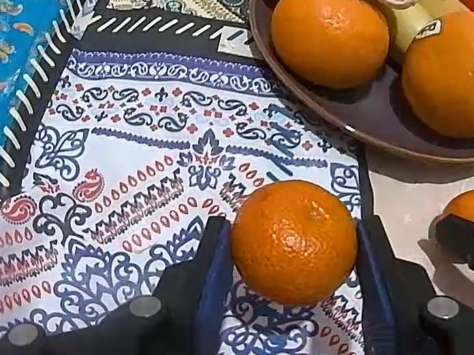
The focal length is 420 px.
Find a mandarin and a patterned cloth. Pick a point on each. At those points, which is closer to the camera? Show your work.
Mandarin: at (294, 243), depth ≈ 10.5 cm
Patterned cloth: at (133, 119), depth ≈ 19.5 cm
Depths: 10.5 < 19.5
Answer: mandarin
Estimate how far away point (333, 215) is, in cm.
11.2
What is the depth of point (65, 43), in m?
0.206
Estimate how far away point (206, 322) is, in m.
0.078
